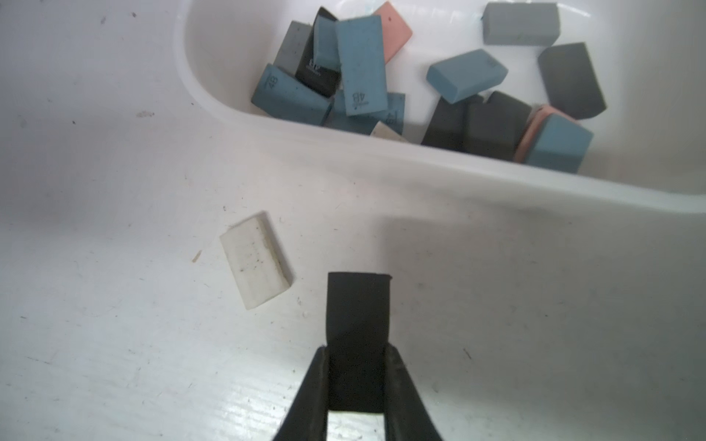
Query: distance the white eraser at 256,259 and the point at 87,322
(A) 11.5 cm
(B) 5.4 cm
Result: A
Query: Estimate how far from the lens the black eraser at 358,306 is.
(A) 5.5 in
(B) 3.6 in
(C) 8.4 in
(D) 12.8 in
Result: B
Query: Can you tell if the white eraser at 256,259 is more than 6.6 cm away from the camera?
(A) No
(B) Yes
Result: B
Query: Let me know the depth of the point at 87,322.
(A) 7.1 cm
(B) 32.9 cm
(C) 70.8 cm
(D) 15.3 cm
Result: D
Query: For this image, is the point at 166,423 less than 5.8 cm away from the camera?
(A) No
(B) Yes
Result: A
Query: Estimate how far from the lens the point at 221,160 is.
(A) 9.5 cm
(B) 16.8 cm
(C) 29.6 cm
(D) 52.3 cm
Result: B
